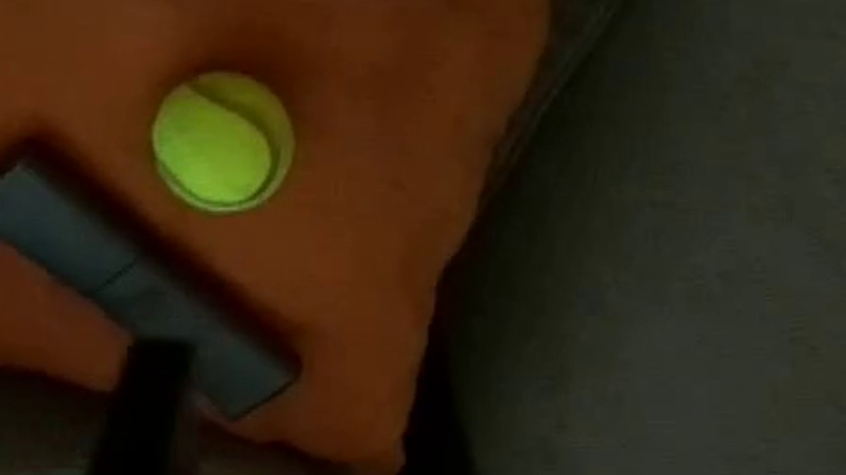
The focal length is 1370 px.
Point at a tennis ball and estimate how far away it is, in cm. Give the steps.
Pixel: (223, 131)
Opposite edges: (222, 71), (222, 212)
Span in pixels = 212 - 71 = 141 px
Actual span ≈ 6.2 cm
Depth = focal length * actual span / span in pixels = 1370 * 6.2 / 141 = 60.2 cm
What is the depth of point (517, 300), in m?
0.86
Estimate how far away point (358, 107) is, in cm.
65.3
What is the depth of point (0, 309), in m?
0.69
